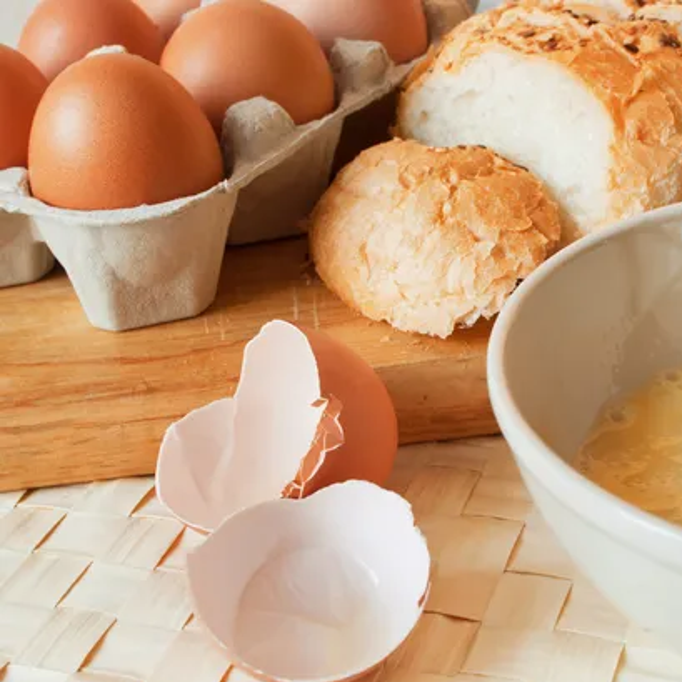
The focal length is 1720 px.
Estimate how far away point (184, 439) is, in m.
0.38
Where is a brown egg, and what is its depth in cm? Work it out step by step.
Pixel: (119, 137)
Edges: (32, 134), (217, 142)
Size in pixels = sqrt((217 - 32)^2 + (142 - 134)^2) = 185 px
Physical size: about 4.4 cm
Depth = focal length * physical size / size in pixels = 1720 * 4.4 / 185 = 40.9 cm
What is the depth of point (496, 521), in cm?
37.7
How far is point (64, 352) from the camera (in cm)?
42.4
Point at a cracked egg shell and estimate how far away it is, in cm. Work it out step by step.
Pixel: (312, 584)
Edges: (195, 614), (429, 554)
Size in pixels = sqrt((429 - 195)^2 + (614 - 554)^2) = 242 px
Physical size: about 4.8 cm
Depth = focal length * physical size / size in pixels = 1720 * 4.8 / 242 = 34.1 cm
